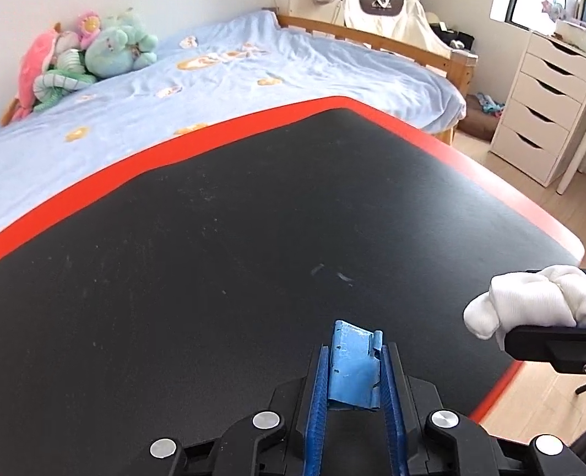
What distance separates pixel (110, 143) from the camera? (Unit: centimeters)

64.7 centimeters

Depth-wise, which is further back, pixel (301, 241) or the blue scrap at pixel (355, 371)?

Pixel (301, 241)

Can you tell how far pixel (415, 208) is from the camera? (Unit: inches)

14.4 inches

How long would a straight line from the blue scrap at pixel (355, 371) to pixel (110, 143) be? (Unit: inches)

28.8 inches

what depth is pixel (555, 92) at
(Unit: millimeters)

1033 millimeters

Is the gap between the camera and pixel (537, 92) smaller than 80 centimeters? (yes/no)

No

